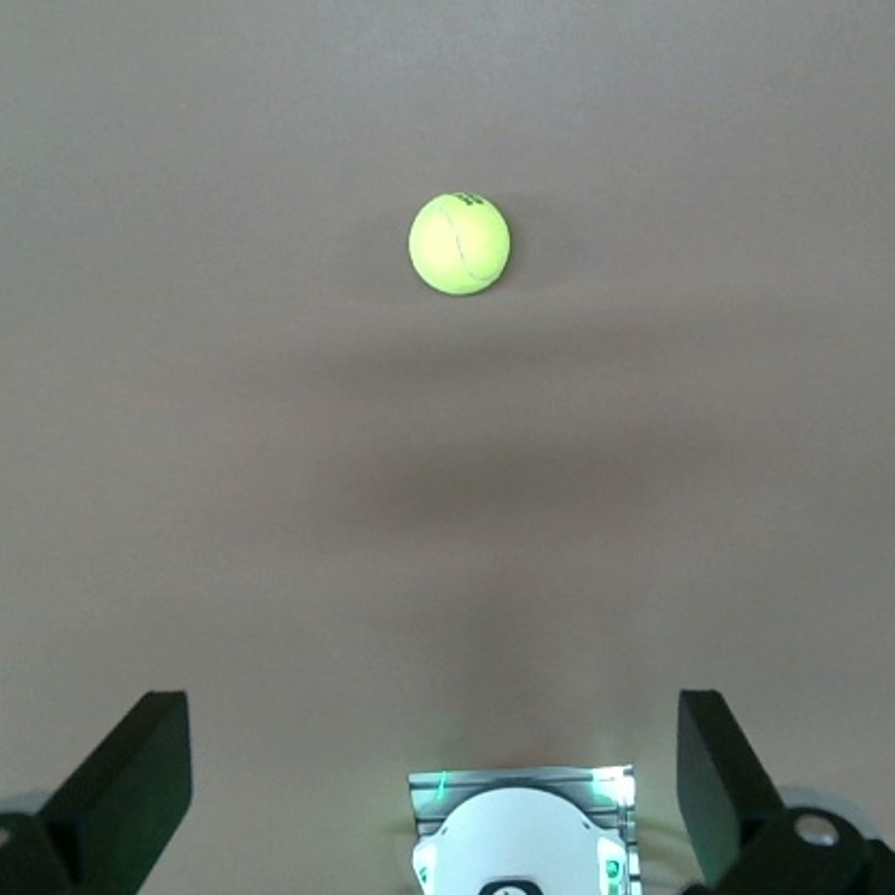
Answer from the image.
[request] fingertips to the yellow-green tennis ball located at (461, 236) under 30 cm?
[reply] No
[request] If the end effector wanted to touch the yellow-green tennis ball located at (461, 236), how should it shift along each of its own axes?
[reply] 0.7 cm to the left, 12.7 cm up, 36.8 cm forward
